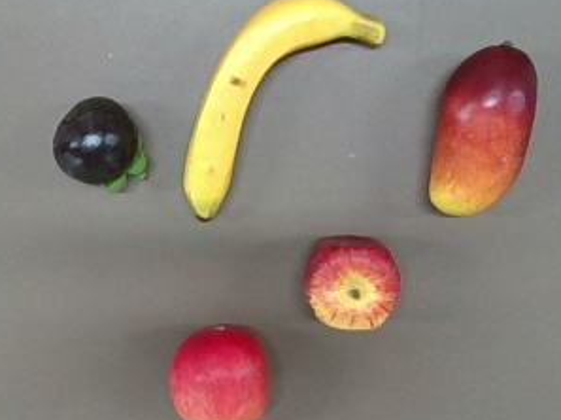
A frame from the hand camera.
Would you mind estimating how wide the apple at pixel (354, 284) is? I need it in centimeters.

6.6 centimeters wide.

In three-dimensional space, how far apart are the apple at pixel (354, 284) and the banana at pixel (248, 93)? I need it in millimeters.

~151 millimeters

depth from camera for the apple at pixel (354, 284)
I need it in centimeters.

About 50.3 centimeters.

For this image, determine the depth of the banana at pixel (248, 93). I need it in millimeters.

The camera is 513 millimeters from the banana at pixel (248, 93).

